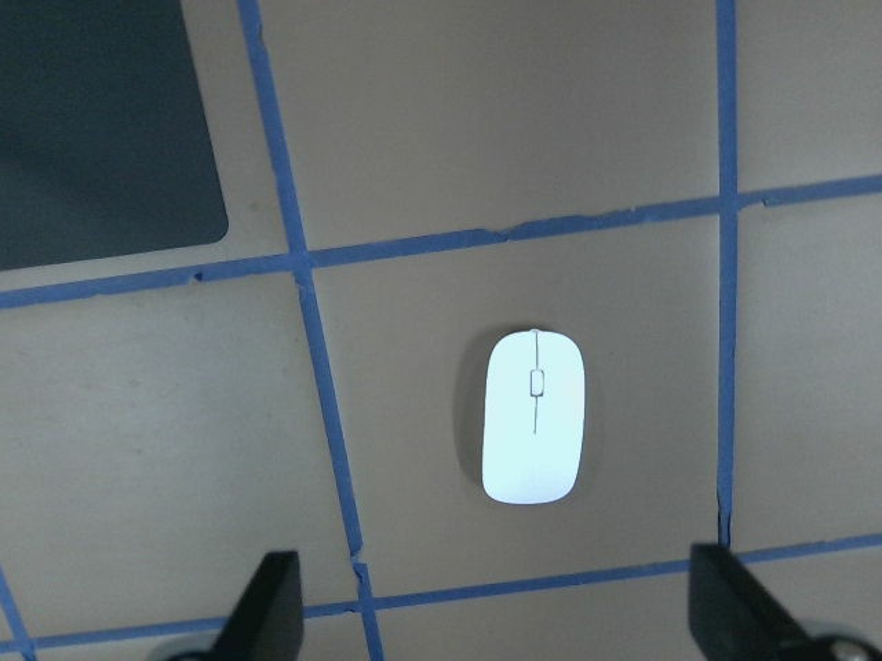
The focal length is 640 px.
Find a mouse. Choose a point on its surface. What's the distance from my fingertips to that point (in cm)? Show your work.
Where the fingertips would meet: pixel (490, 561), depth ≈ 16.0 cm
Mouse: pixel (534, 398), depth ≈ 38.3 cm
Forward = object depth - fingertip depth = 38.3 - 16.0 = 22.3 cm
Right of the fingertips ≈ 4.2 cm
Down from the fingertips ≈ -1.7 cm
Distance = √(forward² + right² + down²) = √(22.3² + 4.2² + (-1.7)²) = 22.8 cm
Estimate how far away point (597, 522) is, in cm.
42.0
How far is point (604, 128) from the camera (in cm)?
34.2
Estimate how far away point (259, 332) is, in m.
0.37
